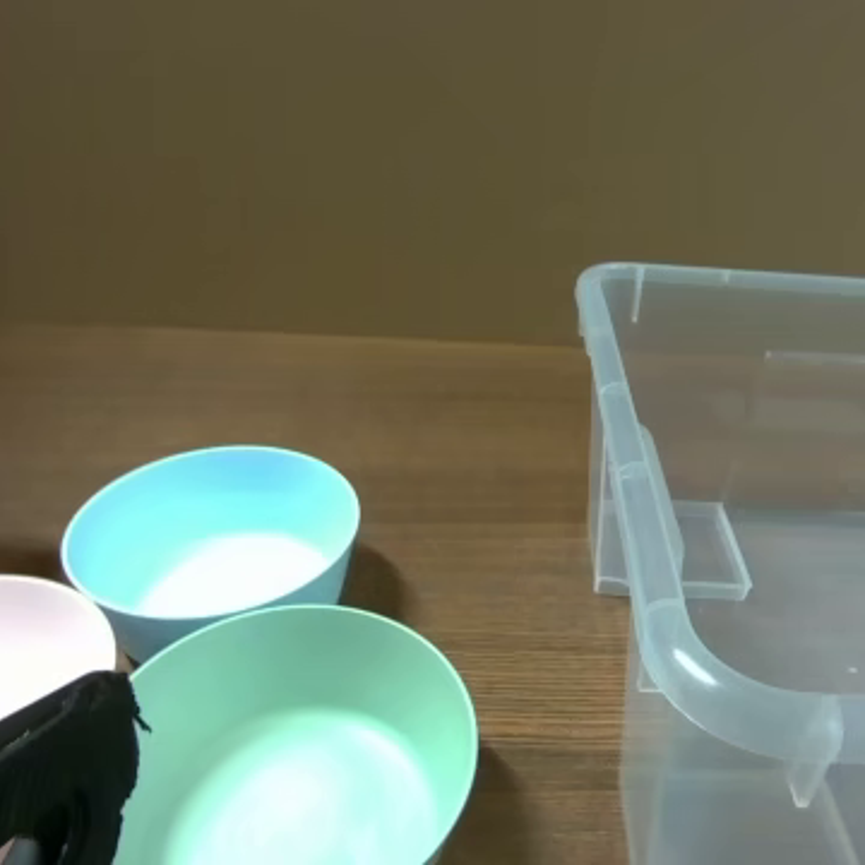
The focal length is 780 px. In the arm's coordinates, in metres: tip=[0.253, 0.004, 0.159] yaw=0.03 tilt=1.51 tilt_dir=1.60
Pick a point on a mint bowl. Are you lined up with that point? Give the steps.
Mint bowl: at (301, 731)
Spot straight below the gripper: below the picture
Error right in the picture ~ -0.068 m
Error up in the picture ~ 0.128 m
Picture right, in the arm's axes = (cos(yaw), sin(yaw)) = (cos(0.03), sin(0.03)) = (1.000, 0.030)
Picture up, in the arm's axes = (-sin(yaw), cos(yaw)) = (-0.030, 1.000)
Move = error right * picture right + error up * picture up = -0.068 * (1.000, 0.030) + 0.128 * (-0.030, 1.000) = (-0.072, 0.126) m
New position = tip + move = (0.253, 0.004) + (-0.072, 0.126) = (0.181, 0.130) m
Distance to move = sqrt((-0.072)**2 + 0.126**2) = 0.145 m
Lined up (within 0.02 m)? 0.145 >= 0.02, so no
